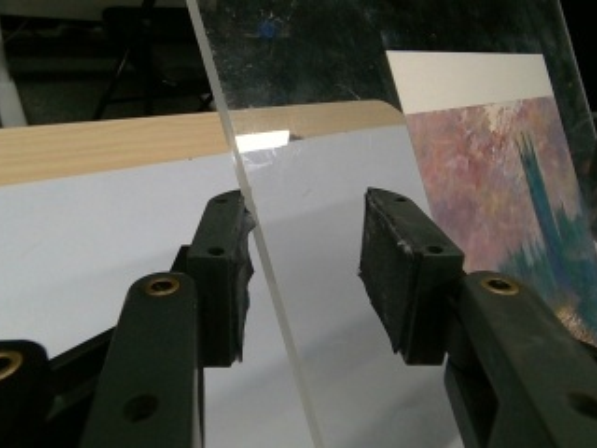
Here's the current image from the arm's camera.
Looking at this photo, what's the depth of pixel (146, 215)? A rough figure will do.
30 cm.
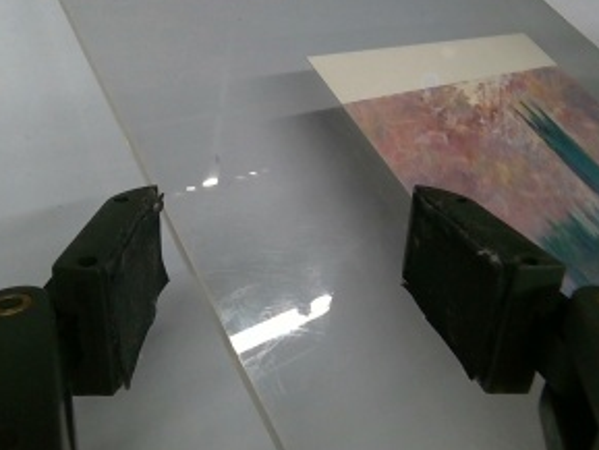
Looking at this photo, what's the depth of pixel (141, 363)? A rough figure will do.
11 cm.
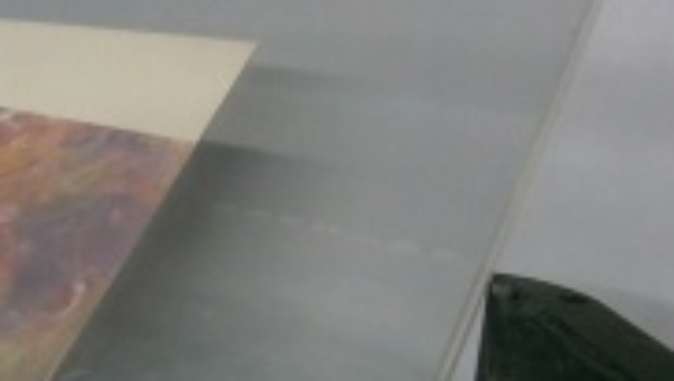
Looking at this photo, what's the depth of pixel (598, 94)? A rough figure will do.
14 cm.
